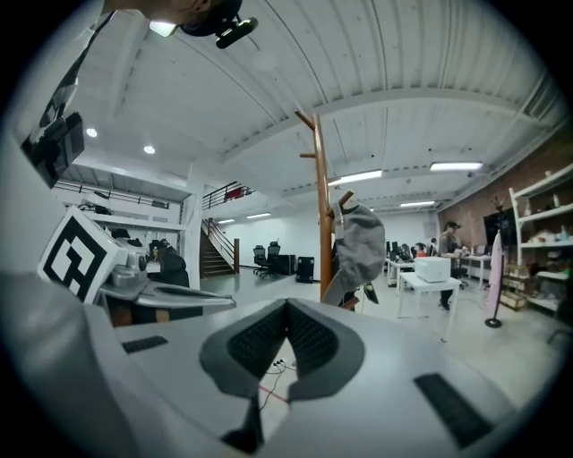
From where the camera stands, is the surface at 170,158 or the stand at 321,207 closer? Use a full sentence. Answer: Looking at the surface at 170,158 and the stand at 321,207, the camera sits closer to the stand at 321,207.
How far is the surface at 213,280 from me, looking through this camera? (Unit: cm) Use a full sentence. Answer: Relative to the camera, the surface at 213,280 sits at a depth of 351.2cm.
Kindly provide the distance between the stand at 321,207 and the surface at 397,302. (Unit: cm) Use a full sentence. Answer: The stand at 321,207 and the surface at 397,302 sit about 318.0cm from each other.
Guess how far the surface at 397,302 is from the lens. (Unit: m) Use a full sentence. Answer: Relative to the camera, the surface at 397,302 sits at a depth of 2.116m.
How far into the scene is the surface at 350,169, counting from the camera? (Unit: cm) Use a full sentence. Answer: The estimated depth of the surface at 350,169 from the camera is 264.9cm.
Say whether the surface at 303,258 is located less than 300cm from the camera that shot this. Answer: No.
